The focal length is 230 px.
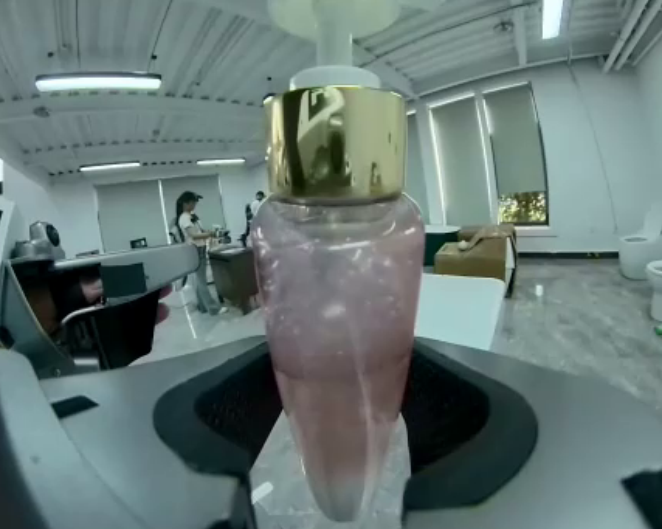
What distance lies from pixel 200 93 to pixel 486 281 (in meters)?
3.658

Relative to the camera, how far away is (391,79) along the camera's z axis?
7.945 ft

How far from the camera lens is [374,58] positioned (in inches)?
81.38

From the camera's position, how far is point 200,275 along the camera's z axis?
9.156 feet

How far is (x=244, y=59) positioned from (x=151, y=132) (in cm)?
246.8

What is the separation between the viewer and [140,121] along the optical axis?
259.0 centimetres

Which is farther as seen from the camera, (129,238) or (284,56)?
(129,238)

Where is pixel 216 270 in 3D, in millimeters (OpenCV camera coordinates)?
(-1522, 111, 2995)

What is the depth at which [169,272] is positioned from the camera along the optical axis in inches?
6.87

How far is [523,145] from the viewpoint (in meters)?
2.380

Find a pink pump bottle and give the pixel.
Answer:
(334, 343)

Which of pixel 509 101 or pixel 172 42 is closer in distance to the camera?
pixel 172 42

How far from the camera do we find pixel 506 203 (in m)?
2.850

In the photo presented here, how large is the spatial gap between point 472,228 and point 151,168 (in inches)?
257.16

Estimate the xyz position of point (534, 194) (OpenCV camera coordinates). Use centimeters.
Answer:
(286.2, -88.7, 252.6)

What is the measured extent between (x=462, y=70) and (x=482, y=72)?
0.956 feet

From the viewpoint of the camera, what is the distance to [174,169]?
15.676 ft

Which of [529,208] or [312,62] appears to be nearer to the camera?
[312,62]
